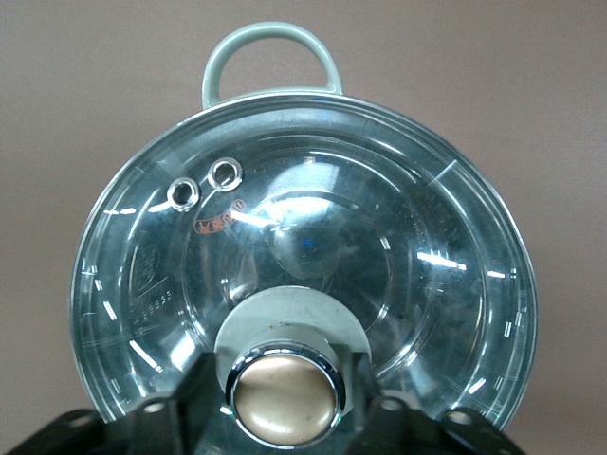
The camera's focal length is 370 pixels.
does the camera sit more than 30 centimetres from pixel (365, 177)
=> No
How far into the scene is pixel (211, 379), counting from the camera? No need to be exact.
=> ~15 centimetres
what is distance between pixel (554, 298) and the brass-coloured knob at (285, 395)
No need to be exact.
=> ~29 centimetres
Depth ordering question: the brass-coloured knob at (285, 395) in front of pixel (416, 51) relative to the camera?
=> Yes
